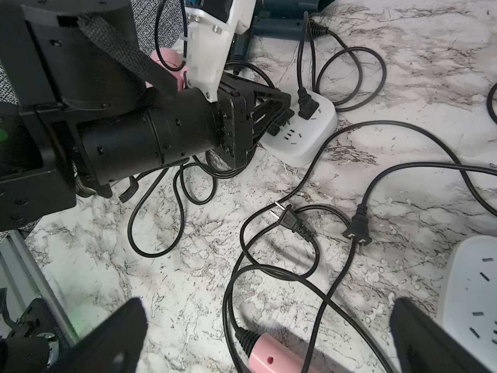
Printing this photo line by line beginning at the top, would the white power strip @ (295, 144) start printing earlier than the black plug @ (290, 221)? yes
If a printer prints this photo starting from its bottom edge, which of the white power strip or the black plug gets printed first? the black plug
